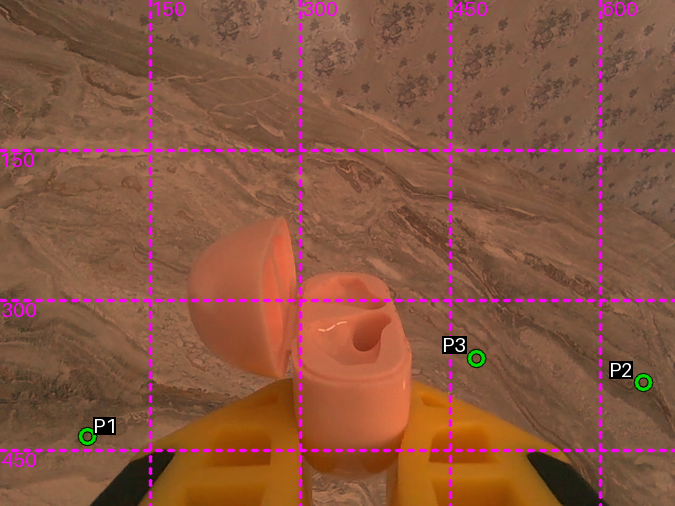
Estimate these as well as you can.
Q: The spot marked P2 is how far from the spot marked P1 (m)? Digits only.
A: 0.458
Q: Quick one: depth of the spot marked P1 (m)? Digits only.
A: 0.188
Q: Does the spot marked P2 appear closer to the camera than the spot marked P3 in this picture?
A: no
